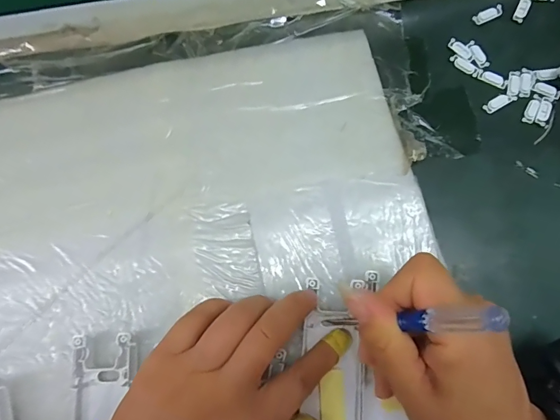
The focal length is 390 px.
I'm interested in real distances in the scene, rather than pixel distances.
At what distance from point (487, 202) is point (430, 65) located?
4.51 inches

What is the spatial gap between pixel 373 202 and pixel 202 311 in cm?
13.2

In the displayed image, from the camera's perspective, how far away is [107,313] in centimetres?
26.7

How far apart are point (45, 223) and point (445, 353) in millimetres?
273

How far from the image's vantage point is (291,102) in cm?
28.5

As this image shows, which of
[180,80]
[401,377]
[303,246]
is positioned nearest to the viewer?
[401,377]

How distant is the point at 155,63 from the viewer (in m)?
0.301

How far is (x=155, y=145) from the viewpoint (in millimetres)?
282

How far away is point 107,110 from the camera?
29.1 centimetres

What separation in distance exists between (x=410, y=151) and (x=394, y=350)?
0.145 meters

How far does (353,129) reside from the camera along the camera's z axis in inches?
10.90

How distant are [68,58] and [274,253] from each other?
215 mm

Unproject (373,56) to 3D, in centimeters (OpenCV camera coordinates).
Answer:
(7.3, -11.8, 29.3)

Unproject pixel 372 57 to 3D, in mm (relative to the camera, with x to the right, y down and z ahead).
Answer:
(72, -117, 293)

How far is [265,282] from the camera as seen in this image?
0.862 ft

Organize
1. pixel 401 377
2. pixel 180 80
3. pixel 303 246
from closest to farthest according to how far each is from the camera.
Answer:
pixel 401 377 → pixel 303 246 → pixel 180 80

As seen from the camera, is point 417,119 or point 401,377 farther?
point 417,119

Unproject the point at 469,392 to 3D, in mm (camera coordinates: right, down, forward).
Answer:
(85, 82, 166)

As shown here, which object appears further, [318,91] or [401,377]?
[318,91]

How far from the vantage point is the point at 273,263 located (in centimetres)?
26.5

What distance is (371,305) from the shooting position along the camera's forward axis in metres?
0.182

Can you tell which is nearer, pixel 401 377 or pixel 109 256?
pixel 401 377

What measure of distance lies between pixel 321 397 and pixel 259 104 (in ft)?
0.668
